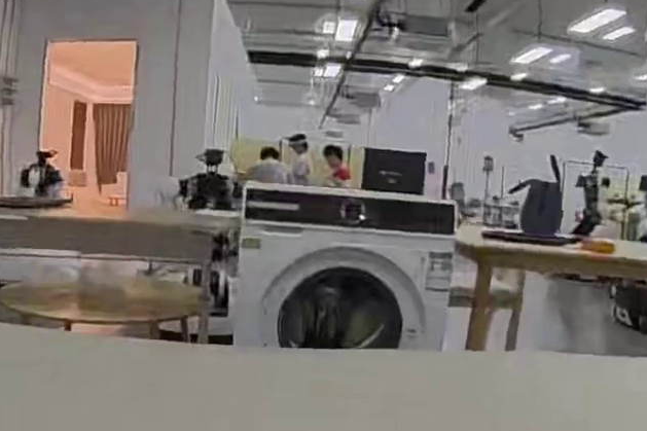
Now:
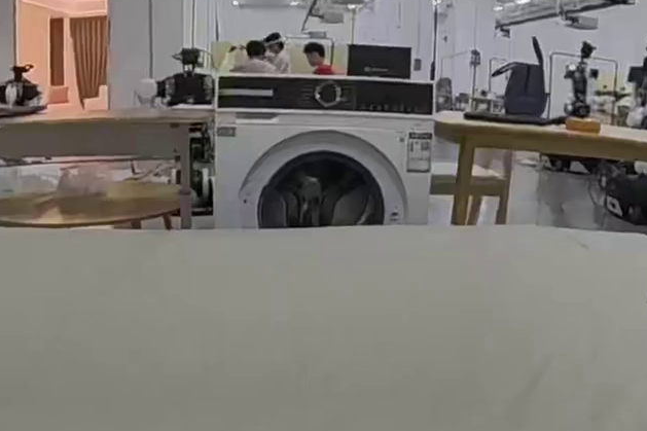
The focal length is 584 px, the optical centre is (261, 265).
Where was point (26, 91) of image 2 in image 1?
[48, 176]
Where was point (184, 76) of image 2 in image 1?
[207, 177]
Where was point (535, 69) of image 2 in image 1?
[552, 187]
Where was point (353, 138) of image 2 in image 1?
[375, 255]
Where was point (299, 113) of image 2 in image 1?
[324, 229]
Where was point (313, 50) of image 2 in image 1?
[331, 153]
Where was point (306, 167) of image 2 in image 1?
[326, 279]
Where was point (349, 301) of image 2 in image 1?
[375, 430]
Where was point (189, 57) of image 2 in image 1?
[213, 157]
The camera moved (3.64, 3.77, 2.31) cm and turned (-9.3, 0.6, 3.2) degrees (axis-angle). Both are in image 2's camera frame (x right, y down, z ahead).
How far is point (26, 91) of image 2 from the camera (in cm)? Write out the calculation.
In image 1: (48, 176)
Lens distortion: too large to triangulate
Depth by eye ≈ 357.9 cm
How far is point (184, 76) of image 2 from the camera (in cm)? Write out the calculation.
In image 1: (207, 177)
Lens distortion: too large to triangulate
Depth by eye ≈ 286.3 cm
